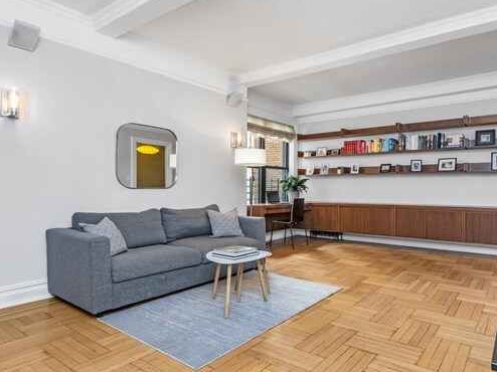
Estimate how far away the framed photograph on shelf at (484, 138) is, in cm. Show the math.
Edge pixels: (475, 137), (495, 137)
True span ≈ 31.6 cm
Apparent span = 495 - 475 = 20 px
Focal length ≈ 340 px
Distance = focal length · true span / apparent span = 340 · 31.6 / 20 = 537.2 cm
